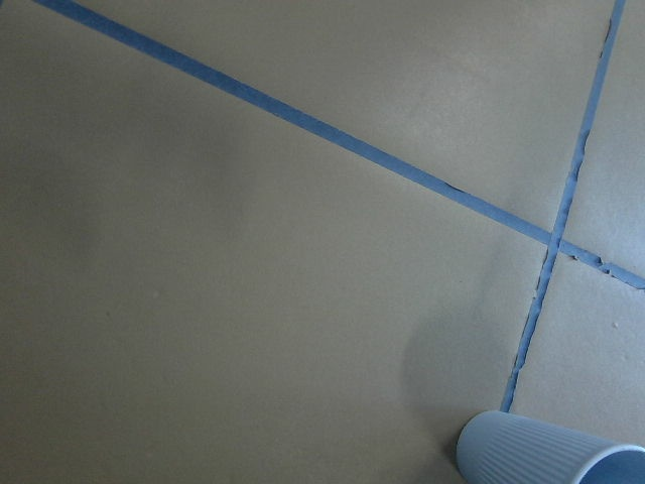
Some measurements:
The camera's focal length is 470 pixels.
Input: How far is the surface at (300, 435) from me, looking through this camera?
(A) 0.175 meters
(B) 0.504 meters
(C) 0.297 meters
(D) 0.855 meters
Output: C
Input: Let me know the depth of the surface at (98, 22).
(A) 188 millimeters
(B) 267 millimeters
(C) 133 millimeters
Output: B
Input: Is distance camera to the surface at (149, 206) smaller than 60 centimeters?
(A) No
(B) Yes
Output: B
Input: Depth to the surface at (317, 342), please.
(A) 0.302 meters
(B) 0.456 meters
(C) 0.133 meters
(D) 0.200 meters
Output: A
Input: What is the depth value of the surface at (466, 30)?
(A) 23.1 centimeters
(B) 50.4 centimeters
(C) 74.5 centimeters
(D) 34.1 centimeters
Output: D
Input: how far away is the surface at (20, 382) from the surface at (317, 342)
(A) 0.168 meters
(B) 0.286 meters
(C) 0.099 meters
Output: A
